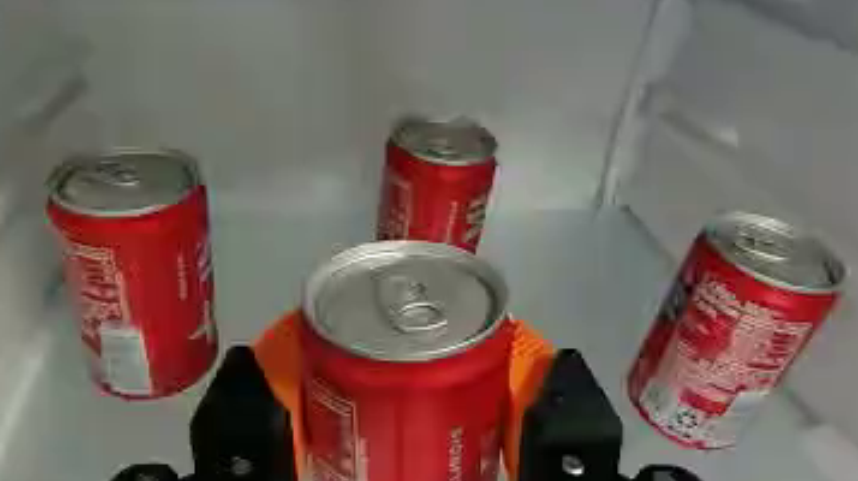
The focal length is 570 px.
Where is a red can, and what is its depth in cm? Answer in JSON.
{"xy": [126, 210], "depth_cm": 20.9}
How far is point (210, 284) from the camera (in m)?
0.256
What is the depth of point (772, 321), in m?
0.226
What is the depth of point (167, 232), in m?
0.218
